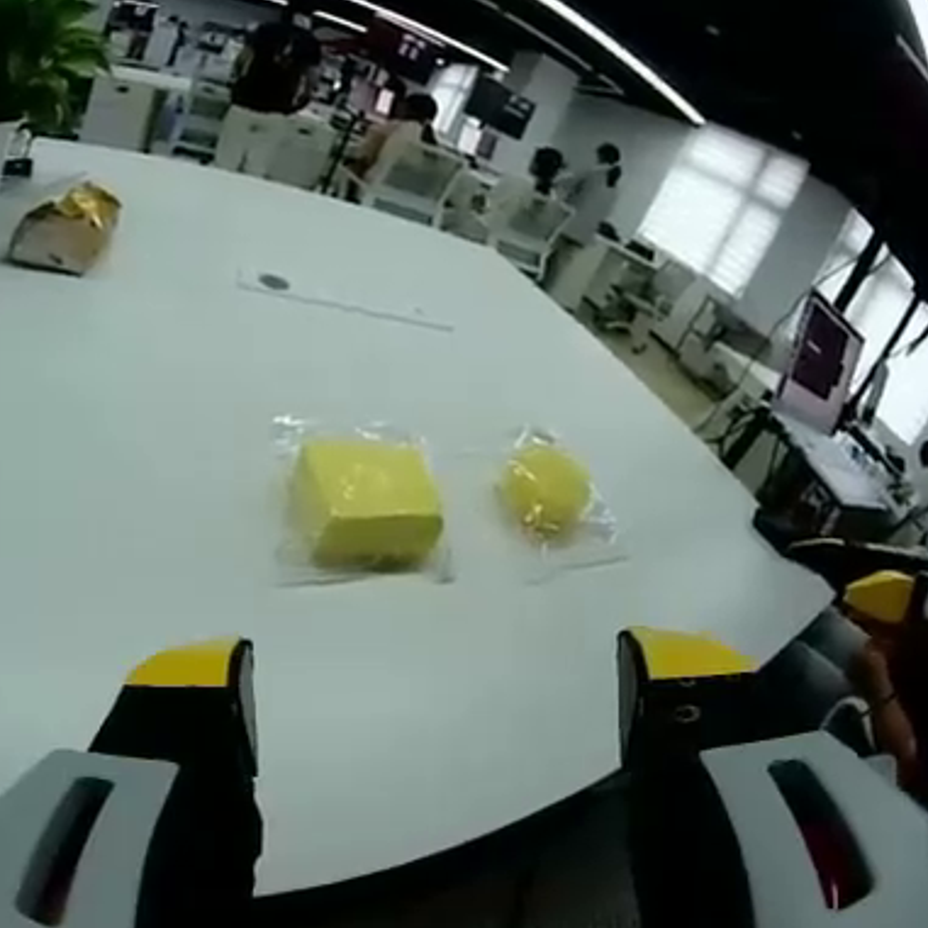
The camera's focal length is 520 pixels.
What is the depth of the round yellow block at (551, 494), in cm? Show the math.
Actual size: about 7.9 cm
Endpoints: (506, 464), (581, 514)
Size in pixels = sqrt((581 - 506)^2 + (514 - 464)^2) = 90 px
Distance = focal length * actual size / size in pixels = 520 * 7.9 / 90 = 45.6 cm
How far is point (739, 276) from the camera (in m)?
4.43
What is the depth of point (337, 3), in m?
4.66
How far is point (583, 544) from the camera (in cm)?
44.0
